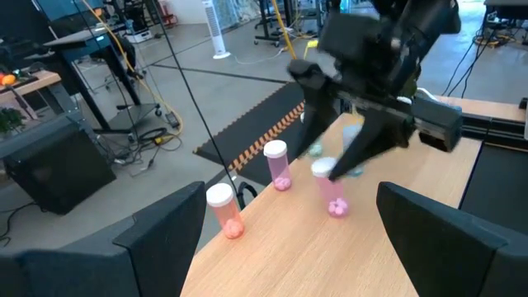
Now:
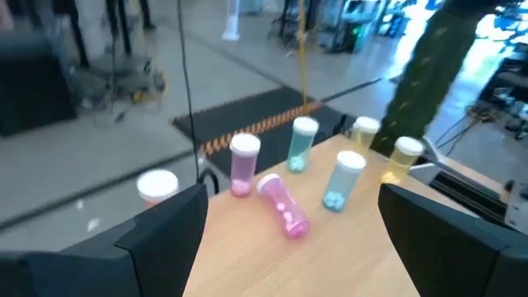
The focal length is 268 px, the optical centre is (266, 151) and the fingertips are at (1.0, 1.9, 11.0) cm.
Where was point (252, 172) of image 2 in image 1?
[286, 168]
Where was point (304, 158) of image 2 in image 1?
[320, 142]
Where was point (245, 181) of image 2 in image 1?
[284, 177]
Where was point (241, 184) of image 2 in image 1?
[282, 180]
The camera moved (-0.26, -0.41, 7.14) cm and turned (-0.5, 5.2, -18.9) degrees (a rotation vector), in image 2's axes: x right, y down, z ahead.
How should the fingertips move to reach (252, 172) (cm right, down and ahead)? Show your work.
In image 1: (286, 168)
Lens distortion: small
Corrected for the turn = (286, 168) rotated by (0.5, -5.2, 18.9) degrees = (256, 167)
Parallax in y = 167 − 172 = -5 px, too small to triangulate
Depth by eye ≈ 25.5 cm
Right of the camera = (x − centre x) × depth / focal length = (252 − 266) × 25.5 / 268 = -1.3 cm
Down from the camera = (y − centre y) × depth / focal length = (172 − 151) × 25.5 / 268 = 2.0 cm
From the fingertips = (right, down, depth) − fingertips = (-1.3, 2.0, 25.5) − (1.0, 1.9, 11.0) = (-2.3, 0.1, 14.5) cm
Between the fingers? no
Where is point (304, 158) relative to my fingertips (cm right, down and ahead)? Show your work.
In image 1: (320, 142)
Lens distortion: small
Corrected for the turn = (320, 142) rotated by (0.5, -5.2, 18.9) degrees = (296, 154)
Parallax in x = 296 − 304 = -8 px, too small to triangulate
Depth by eye ≈ 31.0 cm
Right of the camera = (x − centre x) × depth / focal length = (304 − 266) × 31.0 / 268 = 4.4 cm
Down from the camera = (y − centre y) × depth / focal length = (158 − 151) × 31.0 / 268 = 0.8 cm
From the fingertips = (right, down, depth) − fingertips = (4.4, 0.8, 31.0) − (1.0, 1.9, 11.0) = (3.4, -1.1, 20.0) cm
Between the fingers? no
